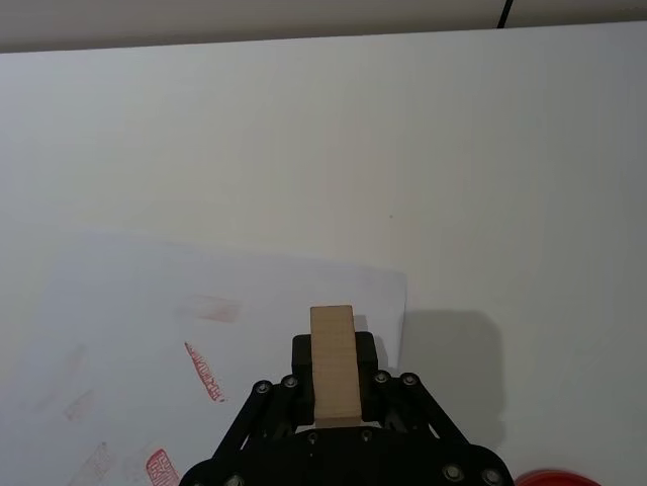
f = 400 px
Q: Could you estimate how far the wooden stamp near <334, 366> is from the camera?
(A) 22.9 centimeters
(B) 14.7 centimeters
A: B
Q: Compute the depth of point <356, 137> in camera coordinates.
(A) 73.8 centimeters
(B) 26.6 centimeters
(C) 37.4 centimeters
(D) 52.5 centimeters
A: B
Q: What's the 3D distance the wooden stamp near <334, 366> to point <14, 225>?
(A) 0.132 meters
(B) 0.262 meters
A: B
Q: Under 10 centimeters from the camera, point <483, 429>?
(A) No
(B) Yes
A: A
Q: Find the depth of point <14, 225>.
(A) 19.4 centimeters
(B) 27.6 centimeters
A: B
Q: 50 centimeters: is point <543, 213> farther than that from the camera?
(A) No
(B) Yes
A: A
